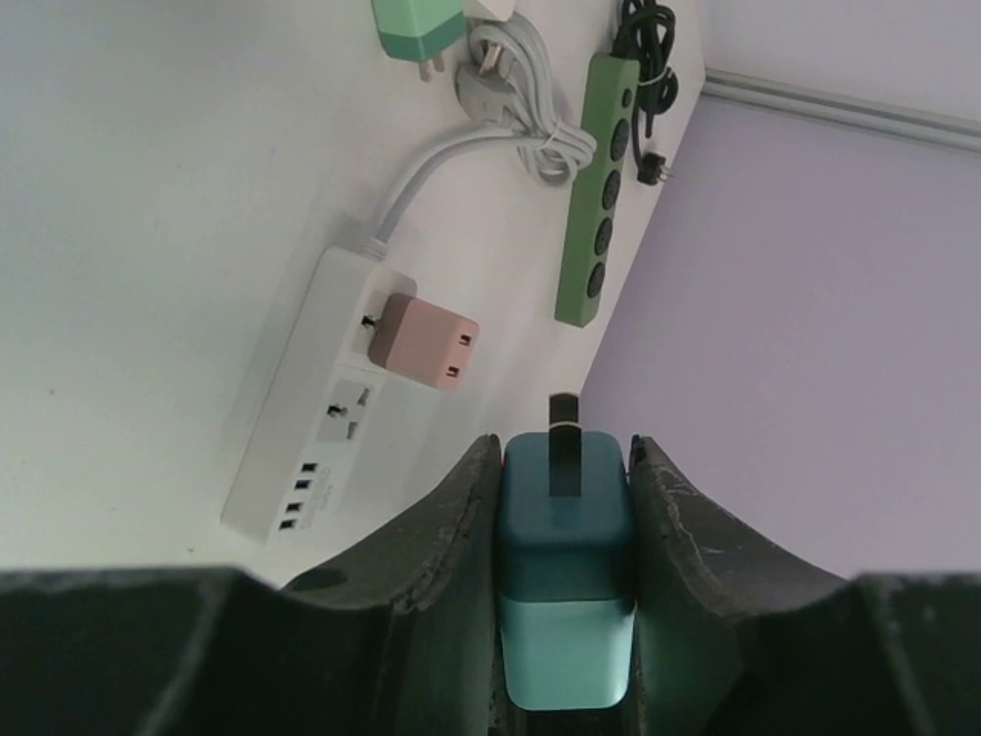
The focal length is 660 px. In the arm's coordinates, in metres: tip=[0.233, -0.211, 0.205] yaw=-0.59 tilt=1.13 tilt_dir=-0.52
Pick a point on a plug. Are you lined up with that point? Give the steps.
Plug: at (425, 338)
Spot straight below the gripper: (9, 234)
Error right in the image ≈ 0.110 m
Error up in the image ≈ -0.117 m
Image right, in the arm's axes = (cos(yaw), sin(yaw)) = (cos(-0.59), sin(-0.59)) = (0.831, -0.556)
Image up, in the arm's axes = (-sin(yaw), cos(yaw)) = (0.556, 0.831)
Move = error right × image right + error up × image up = 0.110 × (0.831, -0.556) + (-0.117) × (0.556, 0.831) = (0.026, -0.158) m
Goal = tip + move = (0.233, -0.211) + (0.026, -0.158) = (0.259, -0.369) m
Distance to move = √(0.026² + (-0.158)²) = 0.160 m
Lined up (within 0.02 m)? 0.160 ≥ 0.02, so no
